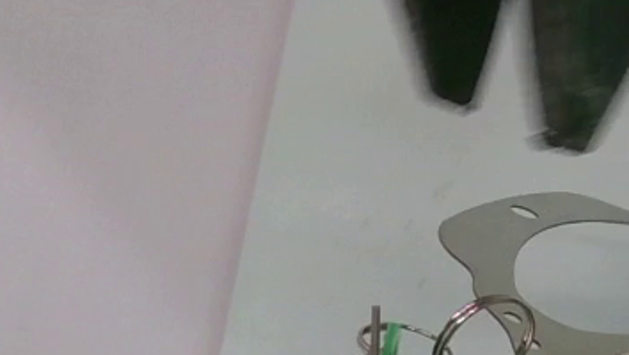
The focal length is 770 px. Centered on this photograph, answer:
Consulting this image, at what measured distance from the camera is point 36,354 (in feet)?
2.182

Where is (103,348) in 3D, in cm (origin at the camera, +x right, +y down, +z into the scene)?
(-18.8, 15.5, 69.3)

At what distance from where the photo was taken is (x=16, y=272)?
25.87 inches

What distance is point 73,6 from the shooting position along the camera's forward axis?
67.6cm

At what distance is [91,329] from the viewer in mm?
689

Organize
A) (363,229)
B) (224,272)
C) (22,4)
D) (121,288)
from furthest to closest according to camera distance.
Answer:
(224,272) → (121,288) → (22,4) → (363,229)

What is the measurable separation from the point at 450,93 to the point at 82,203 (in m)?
0.572

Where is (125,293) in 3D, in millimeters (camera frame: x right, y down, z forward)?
(-169, 107, 702)

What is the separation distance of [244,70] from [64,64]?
162 millimetres

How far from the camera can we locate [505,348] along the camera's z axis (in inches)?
17.19

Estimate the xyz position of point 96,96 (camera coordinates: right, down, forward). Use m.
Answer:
(-0.183, -0.066, 0.688)

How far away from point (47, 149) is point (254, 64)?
8.16 inches

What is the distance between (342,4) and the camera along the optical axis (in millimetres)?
689

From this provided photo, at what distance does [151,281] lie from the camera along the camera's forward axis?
714mm

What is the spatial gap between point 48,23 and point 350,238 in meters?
0.305

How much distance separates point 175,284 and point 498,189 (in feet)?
1.192

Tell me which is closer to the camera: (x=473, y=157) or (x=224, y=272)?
(x=473, y=157)

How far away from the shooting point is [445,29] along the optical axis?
0.153m

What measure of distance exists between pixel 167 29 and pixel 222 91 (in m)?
0.072

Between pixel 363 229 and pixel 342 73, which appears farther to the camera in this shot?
pixel 342 73

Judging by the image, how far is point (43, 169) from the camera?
2.187ft

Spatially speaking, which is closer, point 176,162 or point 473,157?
point 473,157

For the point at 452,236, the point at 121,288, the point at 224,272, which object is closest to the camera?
the point at 452,236
